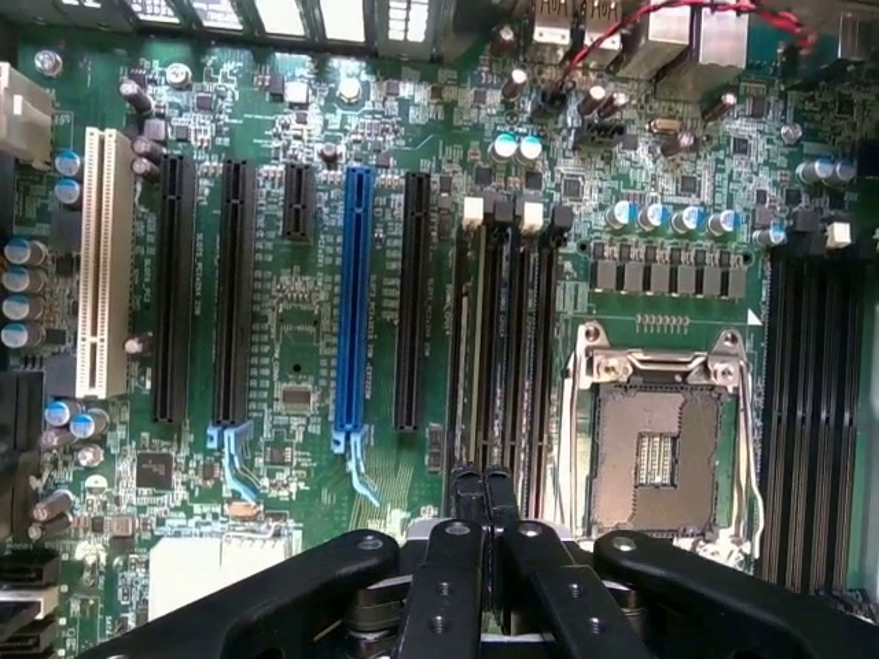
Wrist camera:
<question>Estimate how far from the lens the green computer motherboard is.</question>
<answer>~20.5 cm</answer>
